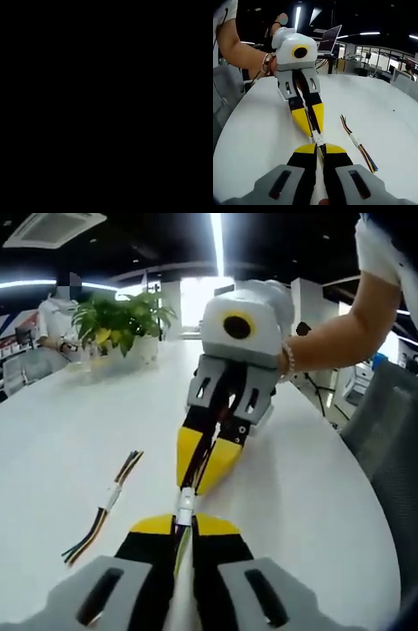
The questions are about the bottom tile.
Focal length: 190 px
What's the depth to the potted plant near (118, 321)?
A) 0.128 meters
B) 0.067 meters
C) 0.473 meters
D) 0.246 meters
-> C
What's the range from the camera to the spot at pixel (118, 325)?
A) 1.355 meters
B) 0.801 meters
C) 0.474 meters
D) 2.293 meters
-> C
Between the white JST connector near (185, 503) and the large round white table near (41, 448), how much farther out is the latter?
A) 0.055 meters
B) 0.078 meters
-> B
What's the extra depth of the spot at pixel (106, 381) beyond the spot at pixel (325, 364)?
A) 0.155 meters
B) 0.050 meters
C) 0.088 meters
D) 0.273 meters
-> D
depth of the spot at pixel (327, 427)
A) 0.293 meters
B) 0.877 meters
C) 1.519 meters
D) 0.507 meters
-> A
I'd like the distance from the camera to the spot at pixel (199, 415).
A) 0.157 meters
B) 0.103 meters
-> A
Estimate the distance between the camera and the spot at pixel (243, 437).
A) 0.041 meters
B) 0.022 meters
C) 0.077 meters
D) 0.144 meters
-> D
